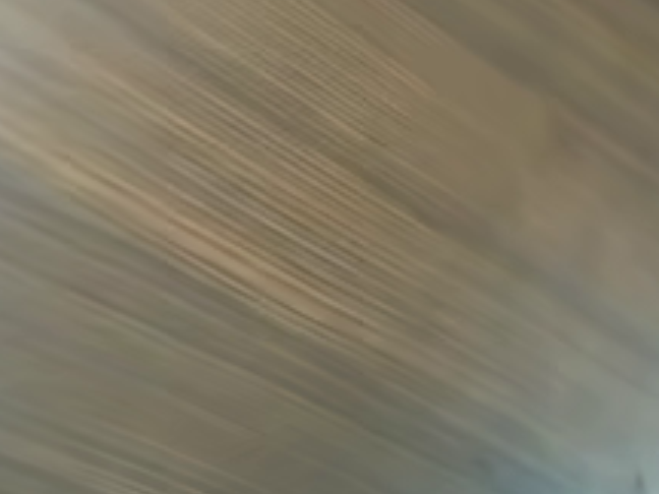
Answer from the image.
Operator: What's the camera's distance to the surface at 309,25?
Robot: about 294 mm
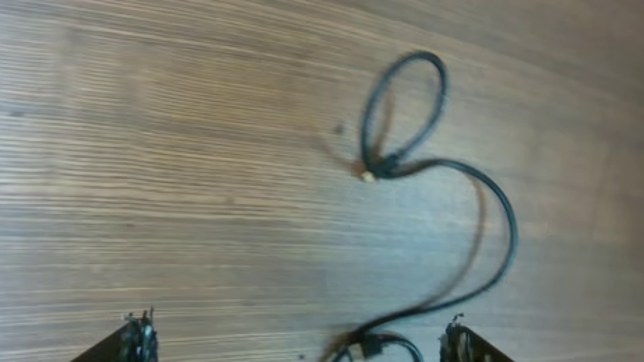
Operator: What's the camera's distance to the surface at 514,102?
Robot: about 396 mm
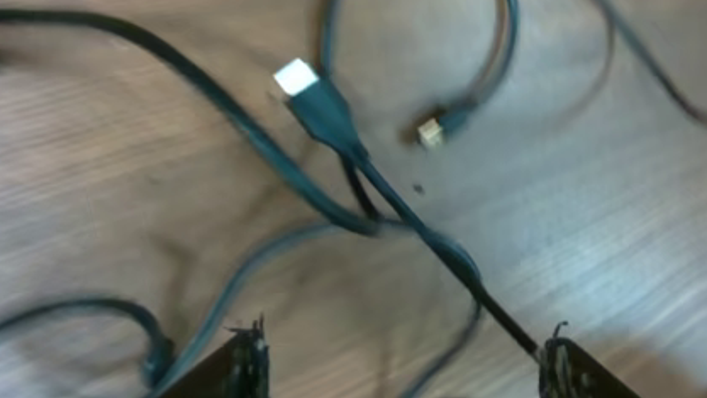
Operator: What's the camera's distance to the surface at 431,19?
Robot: about 283 mm
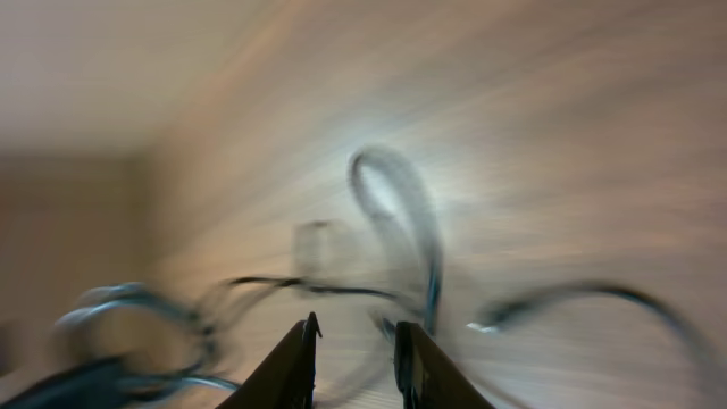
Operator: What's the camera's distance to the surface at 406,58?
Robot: about 366 mm
